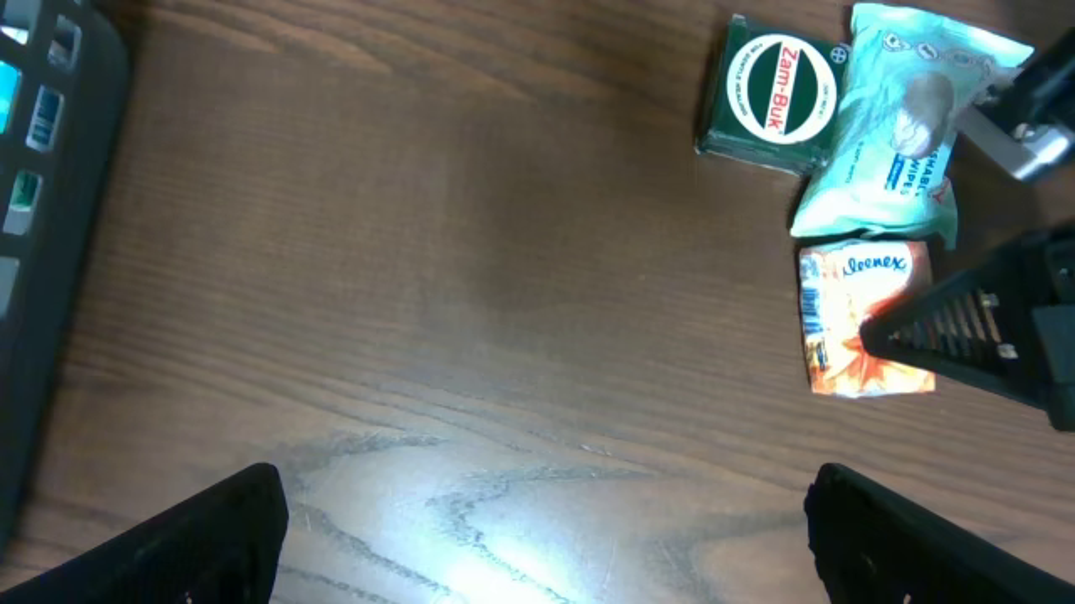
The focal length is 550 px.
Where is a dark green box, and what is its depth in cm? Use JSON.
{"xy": [775, 86], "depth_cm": 26.7}
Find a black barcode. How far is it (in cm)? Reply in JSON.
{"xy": [812, 296], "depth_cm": 27.3}
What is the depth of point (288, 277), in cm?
28.0
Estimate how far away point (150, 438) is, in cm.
27.2
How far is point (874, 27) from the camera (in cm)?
27.4
